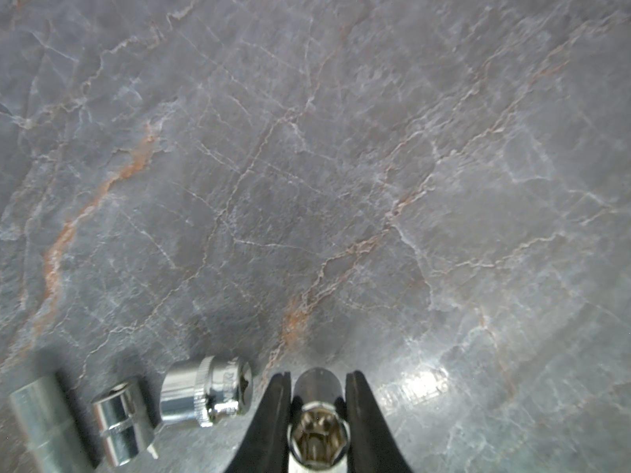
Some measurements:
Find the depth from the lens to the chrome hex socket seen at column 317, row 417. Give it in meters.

~0.08 meters

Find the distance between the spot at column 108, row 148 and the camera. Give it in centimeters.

~12 centimeters

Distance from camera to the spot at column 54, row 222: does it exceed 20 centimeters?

No

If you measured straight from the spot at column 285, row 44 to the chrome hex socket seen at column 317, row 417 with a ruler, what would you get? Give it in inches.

~5 inches

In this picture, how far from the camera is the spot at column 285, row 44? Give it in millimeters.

~120 millimeters

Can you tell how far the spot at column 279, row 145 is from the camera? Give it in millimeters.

~120 millimeters

